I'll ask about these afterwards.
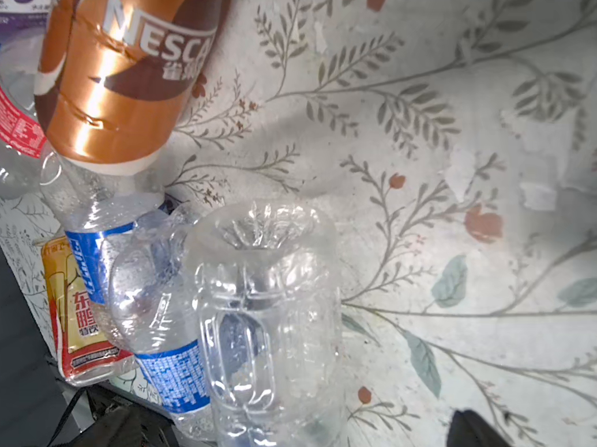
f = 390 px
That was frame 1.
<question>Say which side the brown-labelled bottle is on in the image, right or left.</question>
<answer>left</answer>
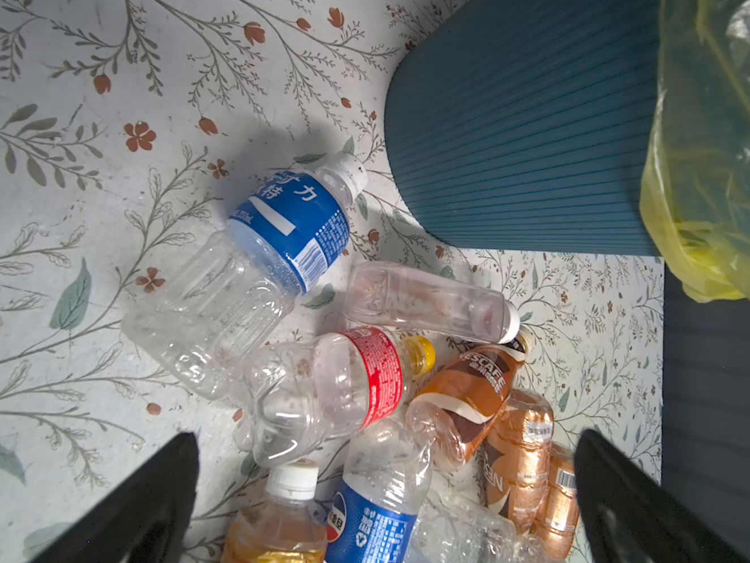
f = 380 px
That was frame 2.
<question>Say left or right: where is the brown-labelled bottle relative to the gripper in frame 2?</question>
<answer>right</answer>
